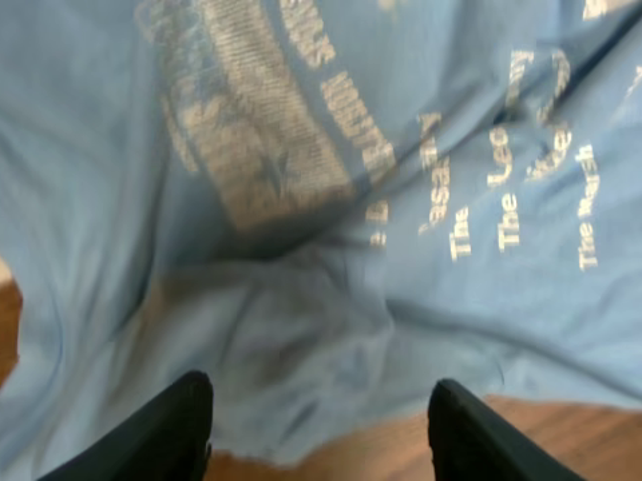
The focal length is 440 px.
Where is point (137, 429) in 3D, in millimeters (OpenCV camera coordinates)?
(-28, 29, 66)

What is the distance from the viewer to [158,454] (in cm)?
6.7

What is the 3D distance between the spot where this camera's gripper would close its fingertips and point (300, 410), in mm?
98

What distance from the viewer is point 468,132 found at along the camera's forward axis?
0.165 metres

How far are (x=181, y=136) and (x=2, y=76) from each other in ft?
0.223

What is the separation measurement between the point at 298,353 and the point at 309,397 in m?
0.023

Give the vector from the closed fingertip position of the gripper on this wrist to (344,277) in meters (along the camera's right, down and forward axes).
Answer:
(0.010, -0.019, 0.082)

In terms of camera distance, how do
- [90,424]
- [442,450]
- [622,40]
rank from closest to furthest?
[442,450]
[622,40]
[90,424]

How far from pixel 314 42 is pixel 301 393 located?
0.450 ft

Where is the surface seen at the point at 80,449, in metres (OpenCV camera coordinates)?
(-0.106, 0.092, 0.191)

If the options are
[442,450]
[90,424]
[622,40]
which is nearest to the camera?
[442,450]

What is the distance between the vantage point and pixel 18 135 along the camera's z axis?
0.538ft

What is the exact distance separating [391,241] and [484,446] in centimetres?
11.4

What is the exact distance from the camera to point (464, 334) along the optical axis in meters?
0.185

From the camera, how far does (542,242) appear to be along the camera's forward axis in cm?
17.5

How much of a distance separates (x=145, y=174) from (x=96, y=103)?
0.031 metres

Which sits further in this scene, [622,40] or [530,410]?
[530,410]

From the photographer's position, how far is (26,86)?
160 mm

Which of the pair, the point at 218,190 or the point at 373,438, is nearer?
the point at 218,190

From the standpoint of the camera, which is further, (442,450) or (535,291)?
(535,291)

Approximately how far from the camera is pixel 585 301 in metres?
0.182

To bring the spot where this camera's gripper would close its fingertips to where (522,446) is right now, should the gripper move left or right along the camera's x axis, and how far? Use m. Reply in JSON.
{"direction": "right", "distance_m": 0.030}

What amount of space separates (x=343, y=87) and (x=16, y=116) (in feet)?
0.403

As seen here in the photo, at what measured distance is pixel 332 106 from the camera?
6.38 inches

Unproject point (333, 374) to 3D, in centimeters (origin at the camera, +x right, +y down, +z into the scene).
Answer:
(0.5, 5.5, 17.8)

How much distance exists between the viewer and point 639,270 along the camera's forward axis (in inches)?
7.02

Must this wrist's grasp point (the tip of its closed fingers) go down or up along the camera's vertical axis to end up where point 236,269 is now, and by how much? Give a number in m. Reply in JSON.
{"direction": "up", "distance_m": 0.023}
